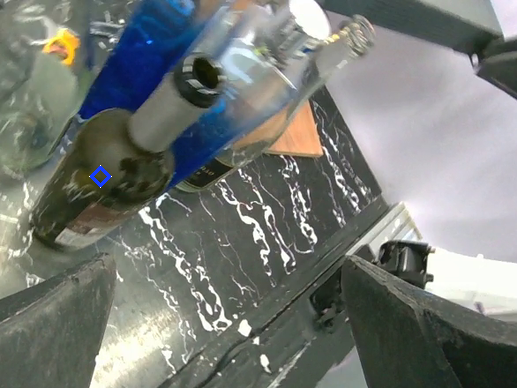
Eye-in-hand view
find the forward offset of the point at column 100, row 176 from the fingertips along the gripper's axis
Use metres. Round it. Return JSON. {"answer_m": 0.10}
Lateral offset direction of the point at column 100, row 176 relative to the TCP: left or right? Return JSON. {"answer": "left"}
